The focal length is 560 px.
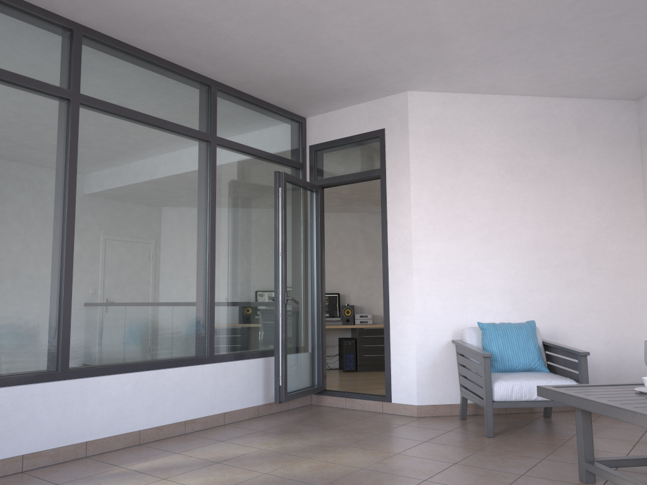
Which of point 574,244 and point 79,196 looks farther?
point 574,244

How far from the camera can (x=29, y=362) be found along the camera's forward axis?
11.3 ft

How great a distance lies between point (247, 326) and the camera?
4.95 meters

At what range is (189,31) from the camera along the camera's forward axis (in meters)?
3.97

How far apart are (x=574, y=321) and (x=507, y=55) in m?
2.43

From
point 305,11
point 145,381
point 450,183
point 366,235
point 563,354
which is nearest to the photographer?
point 305,11

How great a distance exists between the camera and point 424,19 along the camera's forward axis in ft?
12.6

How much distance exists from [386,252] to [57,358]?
2.82m

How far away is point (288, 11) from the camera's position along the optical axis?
3.72 metres

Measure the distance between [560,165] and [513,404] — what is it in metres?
2.38

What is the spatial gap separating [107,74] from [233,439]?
279cm

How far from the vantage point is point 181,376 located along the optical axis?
4.26m

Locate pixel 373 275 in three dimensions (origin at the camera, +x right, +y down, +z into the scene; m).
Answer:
(0.87, 0.58, 9.83)

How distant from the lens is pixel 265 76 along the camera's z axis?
4771mm

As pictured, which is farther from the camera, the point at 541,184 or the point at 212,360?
the point at 541,184

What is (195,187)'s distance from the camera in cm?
459

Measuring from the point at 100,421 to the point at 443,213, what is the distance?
3218mm

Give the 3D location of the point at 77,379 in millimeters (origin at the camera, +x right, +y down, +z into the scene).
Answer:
(-1582, 883, 3601)

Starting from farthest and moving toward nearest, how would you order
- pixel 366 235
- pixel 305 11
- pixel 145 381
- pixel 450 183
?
pixel 366 235 → pixel 450 183 → pixel 145 381 → pixel 305 11

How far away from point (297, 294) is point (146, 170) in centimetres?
177

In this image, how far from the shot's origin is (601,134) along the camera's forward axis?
17.5ft

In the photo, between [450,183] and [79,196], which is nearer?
[79,196]

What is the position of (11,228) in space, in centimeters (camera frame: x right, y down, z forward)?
(-190, -8, 341)
